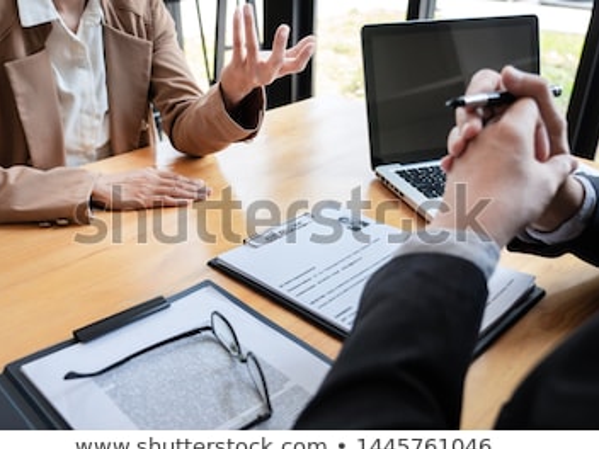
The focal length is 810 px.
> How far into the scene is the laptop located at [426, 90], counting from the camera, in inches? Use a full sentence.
From where the picture was taken, the laptop located at [426, 90] is about 38 inches away.
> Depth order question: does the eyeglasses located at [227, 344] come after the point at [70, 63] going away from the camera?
no
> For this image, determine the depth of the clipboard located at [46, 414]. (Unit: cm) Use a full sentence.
Relative to the camera, the clipboard located at [46, 414] sits at a depth of 57 centimetres.
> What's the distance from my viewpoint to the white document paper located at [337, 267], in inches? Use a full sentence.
From where the picture was taken, the white document paper located at [337, 267] is about 29 inches away.
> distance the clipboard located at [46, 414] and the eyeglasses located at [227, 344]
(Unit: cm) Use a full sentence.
The actual distance between the clipboard located at [46, 414] and the eyeglasses located at [227, 344] is close to 15 centimetres.
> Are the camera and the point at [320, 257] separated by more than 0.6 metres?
yes
